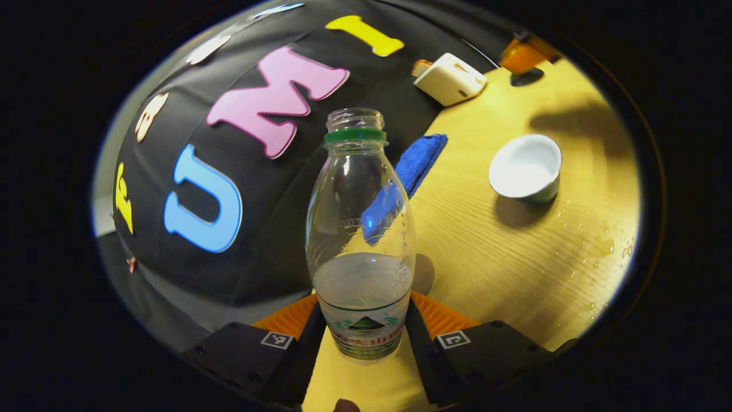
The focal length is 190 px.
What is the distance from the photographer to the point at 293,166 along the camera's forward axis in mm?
437

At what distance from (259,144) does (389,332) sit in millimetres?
494

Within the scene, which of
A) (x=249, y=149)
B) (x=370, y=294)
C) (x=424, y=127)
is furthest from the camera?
(x=424, y=127)

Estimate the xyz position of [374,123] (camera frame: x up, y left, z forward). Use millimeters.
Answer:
(47, -5, 80)

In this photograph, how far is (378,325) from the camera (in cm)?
7.8

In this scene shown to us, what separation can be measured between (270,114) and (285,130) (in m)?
0.069

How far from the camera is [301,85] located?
358 mm

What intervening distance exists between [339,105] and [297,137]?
0.493 feet

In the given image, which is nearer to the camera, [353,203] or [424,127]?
[353,203]

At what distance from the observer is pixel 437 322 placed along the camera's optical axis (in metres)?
0.076

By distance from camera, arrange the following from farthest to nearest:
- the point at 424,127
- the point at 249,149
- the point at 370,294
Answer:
the point at 424,127
the point at 249,149
the point at 370,294

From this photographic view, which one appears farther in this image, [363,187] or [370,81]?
[370,81]

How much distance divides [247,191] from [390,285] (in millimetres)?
478

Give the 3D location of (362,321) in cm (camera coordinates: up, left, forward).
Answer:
(-6.4, 0.1, 7.6)

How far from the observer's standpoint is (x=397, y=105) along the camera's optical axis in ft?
1.465

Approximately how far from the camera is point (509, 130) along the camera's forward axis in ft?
0.690

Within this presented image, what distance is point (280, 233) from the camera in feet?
1.609

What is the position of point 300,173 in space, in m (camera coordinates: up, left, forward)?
(0.104, 0.168, 0.450)

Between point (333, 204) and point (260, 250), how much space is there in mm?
534

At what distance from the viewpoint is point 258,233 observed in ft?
1.531

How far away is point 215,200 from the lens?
0.391m

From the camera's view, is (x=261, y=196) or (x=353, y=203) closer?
(x=353, y=203)

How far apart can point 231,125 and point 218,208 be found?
264mm
